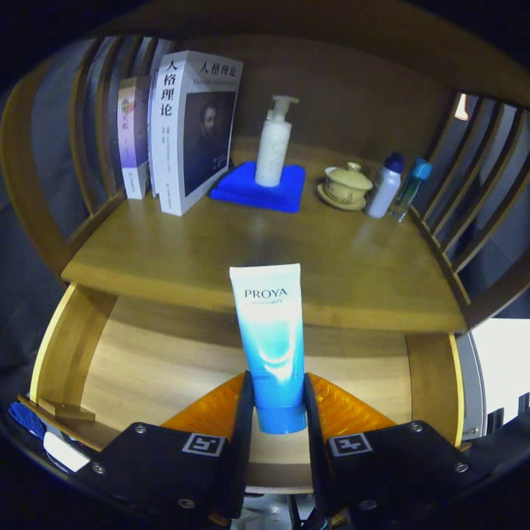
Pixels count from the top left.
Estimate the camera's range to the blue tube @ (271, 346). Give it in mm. ~119 mm.
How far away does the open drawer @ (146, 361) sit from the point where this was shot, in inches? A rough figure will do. ~11 in.
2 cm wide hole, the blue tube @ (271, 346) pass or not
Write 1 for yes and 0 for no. 0
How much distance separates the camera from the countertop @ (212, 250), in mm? ~274 mm.
